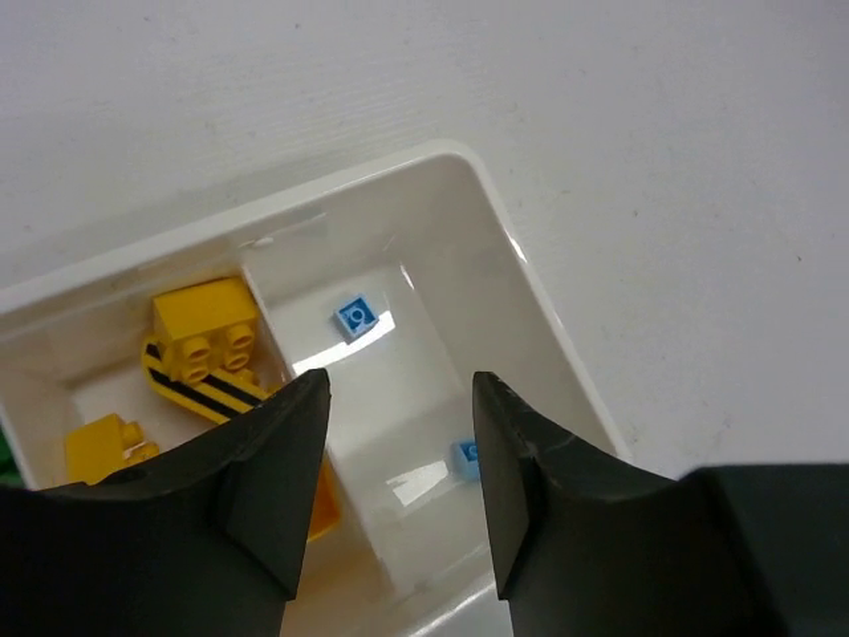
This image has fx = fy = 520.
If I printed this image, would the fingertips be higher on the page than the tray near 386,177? no
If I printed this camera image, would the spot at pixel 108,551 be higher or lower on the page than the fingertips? lower
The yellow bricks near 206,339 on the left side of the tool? yes
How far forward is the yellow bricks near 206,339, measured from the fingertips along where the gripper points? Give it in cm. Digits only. 3.0
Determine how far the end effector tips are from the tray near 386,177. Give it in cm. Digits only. 7.4
